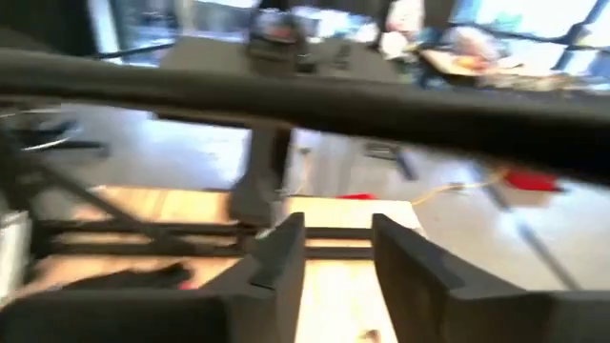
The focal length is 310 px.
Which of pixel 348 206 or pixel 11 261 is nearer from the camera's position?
pixel 11 261

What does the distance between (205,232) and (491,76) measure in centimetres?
196.2

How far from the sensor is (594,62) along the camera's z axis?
3167mm

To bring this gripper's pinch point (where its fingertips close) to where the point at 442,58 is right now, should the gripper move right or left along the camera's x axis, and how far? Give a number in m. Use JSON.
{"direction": "right", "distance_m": 0.864}

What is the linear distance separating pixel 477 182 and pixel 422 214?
2.460 ft

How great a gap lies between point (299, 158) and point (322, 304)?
1.800 metres

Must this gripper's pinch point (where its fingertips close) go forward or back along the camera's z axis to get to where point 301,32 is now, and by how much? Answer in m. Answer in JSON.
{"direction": "forward", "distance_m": 0.358}

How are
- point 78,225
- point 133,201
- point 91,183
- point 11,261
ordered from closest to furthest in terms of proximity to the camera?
point 11,261 → point 78,225 → point 133,201 → point 91,183

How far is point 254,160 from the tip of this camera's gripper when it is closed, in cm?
41.4

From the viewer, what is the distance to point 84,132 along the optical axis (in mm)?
2067

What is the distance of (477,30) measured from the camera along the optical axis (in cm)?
207.8

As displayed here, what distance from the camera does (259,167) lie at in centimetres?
51.3

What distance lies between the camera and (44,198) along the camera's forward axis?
49.8 cm

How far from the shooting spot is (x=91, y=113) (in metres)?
2.257

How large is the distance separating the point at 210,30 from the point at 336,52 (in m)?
2.309

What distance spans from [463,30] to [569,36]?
2036 millimetres

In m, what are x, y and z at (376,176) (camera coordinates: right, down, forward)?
(0.483, 0.034, 2.283)

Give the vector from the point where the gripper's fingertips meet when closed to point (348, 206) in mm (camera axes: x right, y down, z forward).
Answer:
(83, 67, 659)

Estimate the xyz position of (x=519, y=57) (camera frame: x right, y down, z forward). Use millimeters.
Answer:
(1386, -760, 2016)

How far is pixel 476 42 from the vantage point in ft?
6.644

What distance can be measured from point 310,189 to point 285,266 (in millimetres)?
1997

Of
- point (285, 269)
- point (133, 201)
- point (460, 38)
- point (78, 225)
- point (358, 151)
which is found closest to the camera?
point (285, 269)

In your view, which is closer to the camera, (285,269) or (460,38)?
(285,269)

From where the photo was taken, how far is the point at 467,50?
6.736 ft

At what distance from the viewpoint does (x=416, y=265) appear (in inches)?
2.69

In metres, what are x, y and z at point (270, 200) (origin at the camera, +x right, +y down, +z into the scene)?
(-0.070, 0.049, 0.531)
